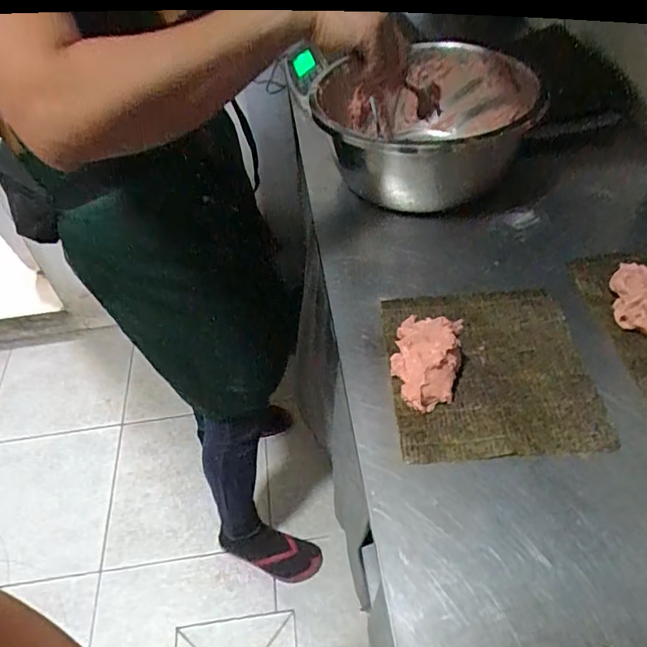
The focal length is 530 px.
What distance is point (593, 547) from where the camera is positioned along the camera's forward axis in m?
0.403

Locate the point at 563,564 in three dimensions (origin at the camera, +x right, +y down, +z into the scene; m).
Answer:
(0.179, 0.180, 0.397)

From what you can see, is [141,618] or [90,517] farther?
[90,517]

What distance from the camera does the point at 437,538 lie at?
1.367 ft

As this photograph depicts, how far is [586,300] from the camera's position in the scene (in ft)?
1.860

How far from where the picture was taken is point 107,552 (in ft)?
4.002

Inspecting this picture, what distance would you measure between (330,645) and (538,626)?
0.833 metres

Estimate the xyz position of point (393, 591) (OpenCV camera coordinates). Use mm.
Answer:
(52, 198, 394)

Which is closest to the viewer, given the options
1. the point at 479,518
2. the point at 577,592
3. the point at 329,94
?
the point at 577,592

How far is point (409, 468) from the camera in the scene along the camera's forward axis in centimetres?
45.9

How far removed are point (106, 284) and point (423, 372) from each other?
0.499m

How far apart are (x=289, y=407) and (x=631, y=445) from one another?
0.893 metres

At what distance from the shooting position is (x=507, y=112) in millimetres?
717

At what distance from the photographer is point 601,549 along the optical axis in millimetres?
402

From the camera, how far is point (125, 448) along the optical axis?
1398 mm

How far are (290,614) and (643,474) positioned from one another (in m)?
0.897

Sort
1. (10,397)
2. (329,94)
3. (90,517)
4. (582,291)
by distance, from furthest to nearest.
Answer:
(10,397), (90,517), (329,94), (582,291)

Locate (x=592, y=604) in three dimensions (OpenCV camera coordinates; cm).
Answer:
(19.1, 19.9, 37.8)

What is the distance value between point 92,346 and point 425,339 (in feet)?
4.478

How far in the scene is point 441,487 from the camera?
1.459 ft

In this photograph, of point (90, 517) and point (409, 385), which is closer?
point (409, 385)

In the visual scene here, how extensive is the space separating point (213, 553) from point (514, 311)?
952 mm
